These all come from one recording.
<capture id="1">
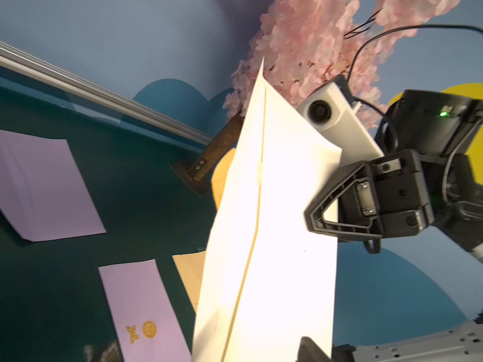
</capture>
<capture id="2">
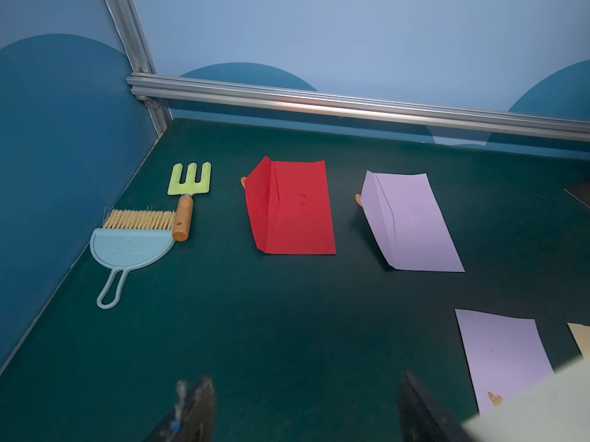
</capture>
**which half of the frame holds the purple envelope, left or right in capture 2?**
Right.

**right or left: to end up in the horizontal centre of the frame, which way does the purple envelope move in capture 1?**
Right.

